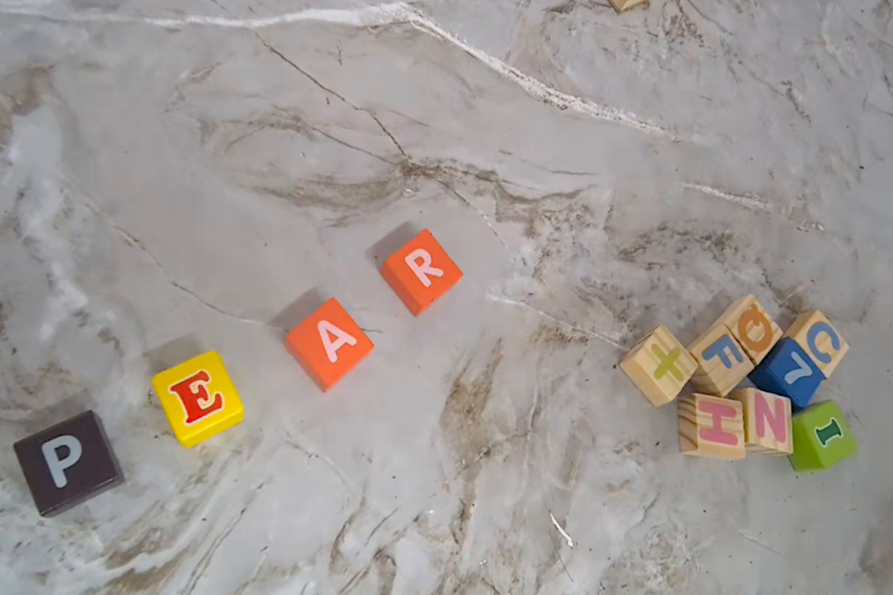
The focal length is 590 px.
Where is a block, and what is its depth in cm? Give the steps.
Position in the image: (202, 403)
Edges: (183, 363), (215, 434)
Apparent size = √((215 - 183)² + (434 - 363)²) = 78 px
Real size ≈ 3.1 cm
Distance = focal length · real size / apparent size = 590 · 3.1 / 78 = 23.4 cm
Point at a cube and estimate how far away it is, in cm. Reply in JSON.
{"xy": [660, 366], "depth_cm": 31.8}
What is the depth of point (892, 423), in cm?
36.9
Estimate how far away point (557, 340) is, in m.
0.32
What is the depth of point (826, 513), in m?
0.34
